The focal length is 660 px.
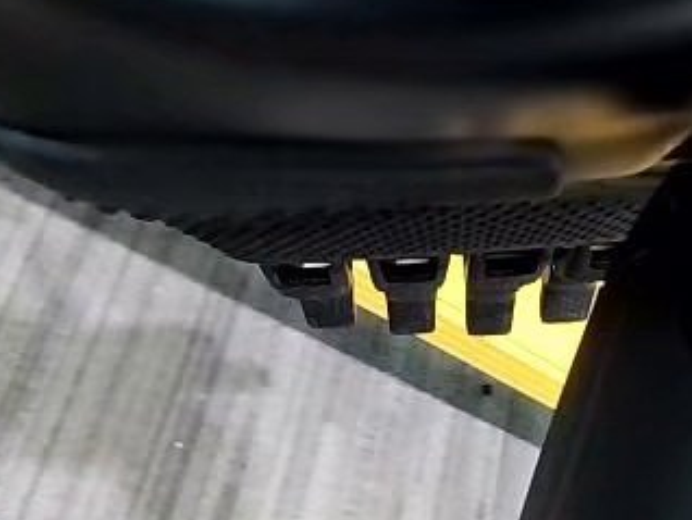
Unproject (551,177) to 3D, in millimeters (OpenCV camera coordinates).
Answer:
(19, -8, 61)

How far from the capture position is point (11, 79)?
59 millimetres

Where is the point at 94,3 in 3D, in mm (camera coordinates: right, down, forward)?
(-18, -18, 50)

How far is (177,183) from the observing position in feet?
0.220

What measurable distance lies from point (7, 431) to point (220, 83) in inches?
18.95

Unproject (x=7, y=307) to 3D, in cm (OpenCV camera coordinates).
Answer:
(-23.4, 3.6, 48.2)

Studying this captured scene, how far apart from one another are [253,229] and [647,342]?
2.36 inches

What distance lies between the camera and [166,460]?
0.504m

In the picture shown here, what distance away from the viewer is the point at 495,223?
0.091 m

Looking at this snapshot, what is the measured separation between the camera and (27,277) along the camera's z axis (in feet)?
1.616

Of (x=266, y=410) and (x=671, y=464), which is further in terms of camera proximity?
(x=266, y=410)

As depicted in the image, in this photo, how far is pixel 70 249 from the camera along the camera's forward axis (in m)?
0.511

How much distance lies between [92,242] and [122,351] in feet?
0.279

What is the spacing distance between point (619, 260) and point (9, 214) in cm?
50.7

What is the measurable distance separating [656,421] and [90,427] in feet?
1.604

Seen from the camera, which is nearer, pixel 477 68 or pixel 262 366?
pixel 477 68

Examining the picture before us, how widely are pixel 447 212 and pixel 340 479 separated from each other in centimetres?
52.2

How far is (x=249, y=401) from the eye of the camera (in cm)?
54.6

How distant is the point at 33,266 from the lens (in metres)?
0.496

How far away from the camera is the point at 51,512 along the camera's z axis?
0.461m

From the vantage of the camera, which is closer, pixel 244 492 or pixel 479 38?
pixel 479 38
